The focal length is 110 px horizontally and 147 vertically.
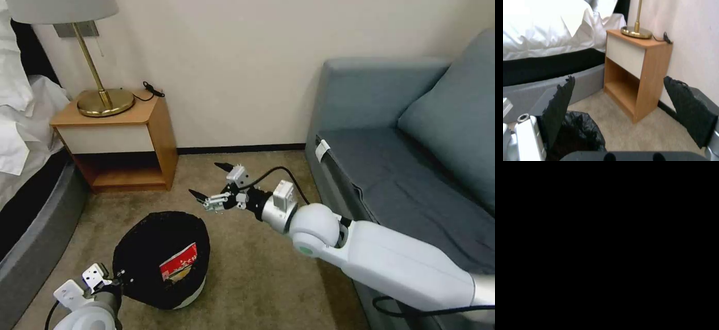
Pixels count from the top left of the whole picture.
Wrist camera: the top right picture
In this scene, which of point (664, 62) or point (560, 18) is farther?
point (664, 62)

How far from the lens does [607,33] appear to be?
0.868 m

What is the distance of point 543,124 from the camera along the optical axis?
0.233 ft

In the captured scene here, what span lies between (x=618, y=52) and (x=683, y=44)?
45.2cm

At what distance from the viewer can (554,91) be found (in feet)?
0.292

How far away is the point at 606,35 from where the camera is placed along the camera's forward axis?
87.6 cm

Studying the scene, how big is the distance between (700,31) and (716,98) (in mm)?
322

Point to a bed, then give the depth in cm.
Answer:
(548, 40), 65.9 cm

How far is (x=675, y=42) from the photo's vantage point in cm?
80.0

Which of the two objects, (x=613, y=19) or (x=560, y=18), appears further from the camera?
(x=613, y=19)

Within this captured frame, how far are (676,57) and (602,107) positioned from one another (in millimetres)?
628

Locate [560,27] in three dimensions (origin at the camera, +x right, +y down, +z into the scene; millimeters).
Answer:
(-312, -247, 677)

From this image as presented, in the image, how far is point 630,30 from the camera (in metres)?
0.773

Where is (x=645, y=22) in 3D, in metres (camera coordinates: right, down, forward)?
(0.309, -0.387, 0.971)

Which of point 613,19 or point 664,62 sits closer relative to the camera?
point 664,62

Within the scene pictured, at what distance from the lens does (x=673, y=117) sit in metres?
0.868

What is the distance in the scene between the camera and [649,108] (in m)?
0.869

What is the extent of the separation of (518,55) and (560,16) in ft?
0.938
